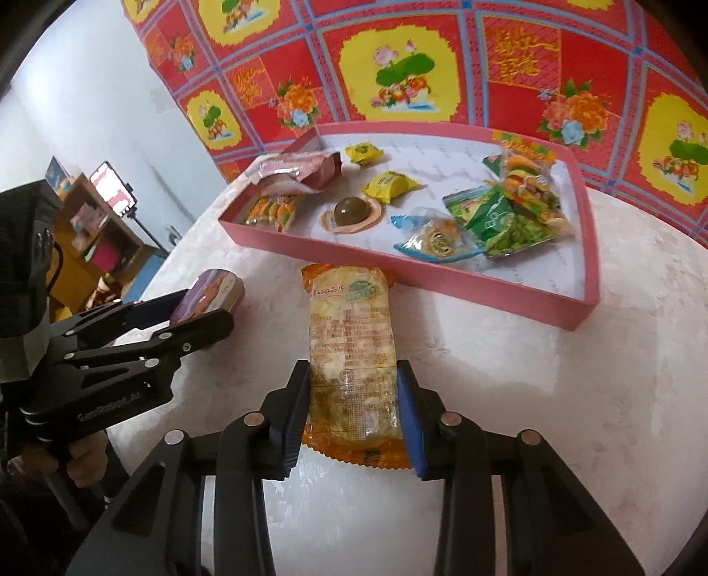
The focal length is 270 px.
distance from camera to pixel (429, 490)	10.3 cm.
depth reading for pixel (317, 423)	10.5 cm.
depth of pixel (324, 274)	13.7 cm.
